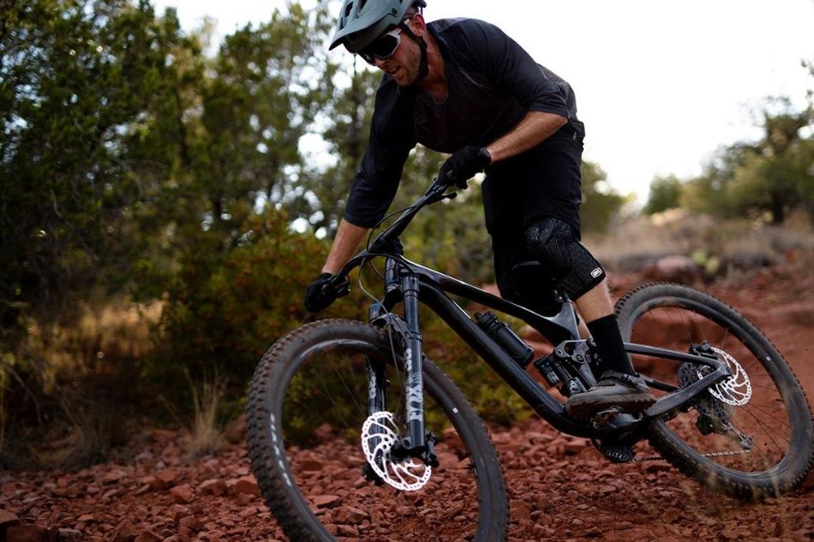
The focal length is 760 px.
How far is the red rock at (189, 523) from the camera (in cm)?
370.5
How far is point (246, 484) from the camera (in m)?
4.30
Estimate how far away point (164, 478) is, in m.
4.68
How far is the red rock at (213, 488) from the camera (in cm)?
445.7
